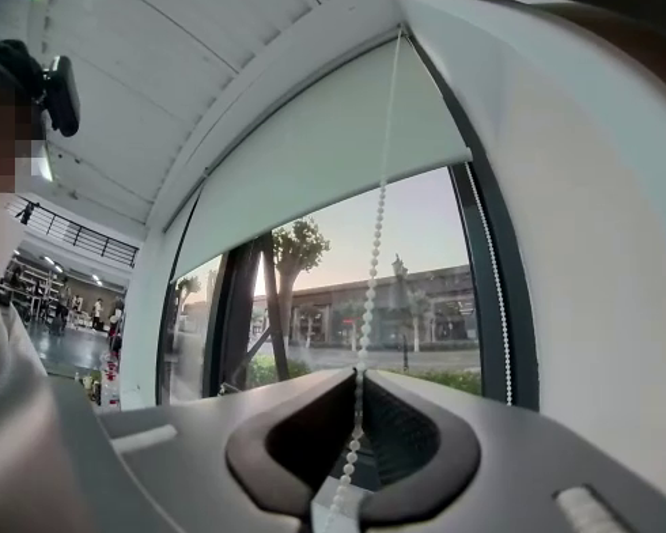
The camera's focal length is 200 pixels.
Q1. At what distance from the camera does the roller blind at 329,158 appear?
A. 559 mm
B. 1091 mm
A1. A

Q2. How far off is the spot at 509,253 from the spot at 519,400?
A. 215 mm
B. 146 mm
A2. A

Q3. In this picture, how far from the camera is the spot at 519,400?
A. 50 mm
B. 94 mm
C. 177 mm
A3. C

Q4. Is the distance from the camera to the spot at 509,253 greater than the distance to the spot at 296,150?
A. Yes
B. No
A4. B

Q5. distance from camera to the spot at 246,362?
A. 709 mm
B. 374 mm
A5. A

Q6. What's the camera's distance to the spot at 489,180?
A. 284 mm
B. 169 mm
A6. A

